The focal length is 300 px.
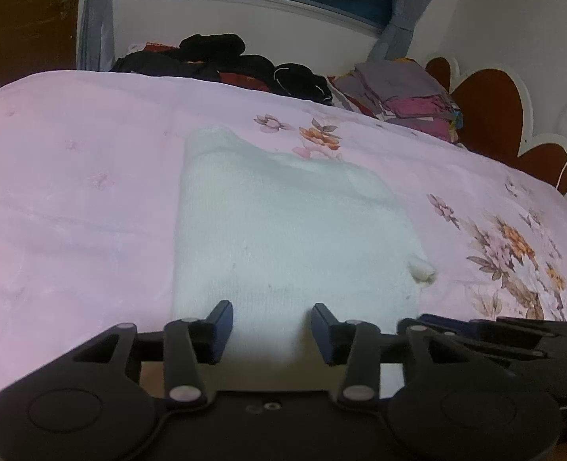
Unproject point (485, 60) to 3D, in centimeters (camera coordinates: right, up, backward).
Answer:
(126.1, 105.9, -127.1)

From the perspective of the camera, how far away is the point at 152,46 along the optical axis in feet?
3.765

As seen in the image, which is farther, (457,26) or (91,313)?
(457,26)

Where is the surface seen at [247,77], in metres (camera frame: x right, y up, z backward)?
(-0.141, 0.629, -1.084)

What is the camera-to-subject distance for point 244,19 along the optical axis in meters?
1.463

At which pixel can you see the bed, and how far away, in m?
[62, 208], 0.188 m

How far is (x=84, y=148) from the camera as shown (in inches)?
9.53

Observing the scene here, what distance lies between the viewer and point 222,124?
338 mm

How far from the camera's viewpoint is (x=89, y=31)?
110.7cm

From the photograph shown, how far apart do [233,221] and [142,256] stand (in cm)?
7.2

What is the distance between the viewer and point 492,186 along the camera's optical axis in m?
0.518

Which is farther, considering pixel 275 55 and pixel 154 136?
pixel 275 55

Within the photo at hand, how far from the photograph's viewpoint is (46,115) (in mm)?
261

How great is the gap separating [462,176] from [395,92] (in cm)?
116.8

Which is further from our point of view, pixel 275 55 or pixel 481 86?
pixel 275 55

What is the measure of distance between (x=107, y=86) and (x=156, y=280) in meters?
0.355

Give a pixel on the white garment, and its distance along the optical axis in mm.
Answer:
[280, 231], 183 mm

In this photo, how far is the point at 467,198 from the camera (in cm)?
42.5

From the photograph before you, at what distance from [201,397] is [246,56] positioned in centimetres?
145.0
